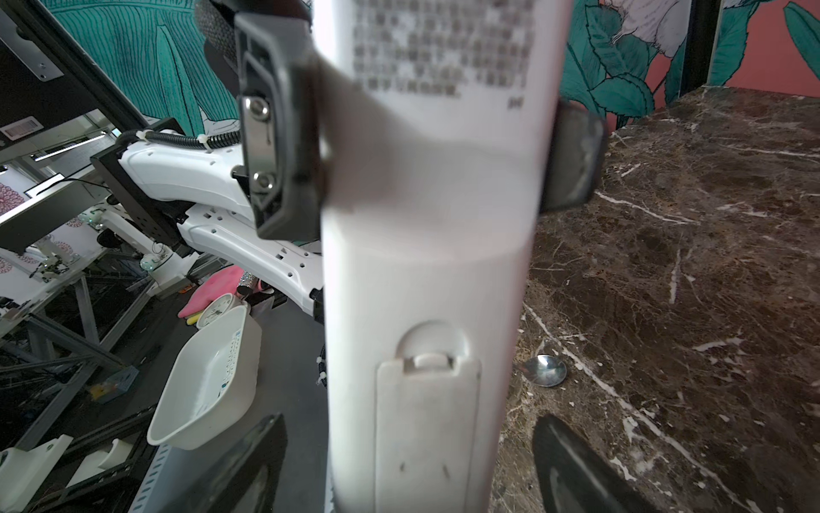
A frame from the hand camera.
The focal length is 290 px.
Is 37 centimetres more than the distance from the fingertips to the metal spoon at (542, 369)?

yes

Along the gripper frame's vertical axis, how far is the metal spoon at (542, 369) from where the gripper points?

15.5 centimetres down

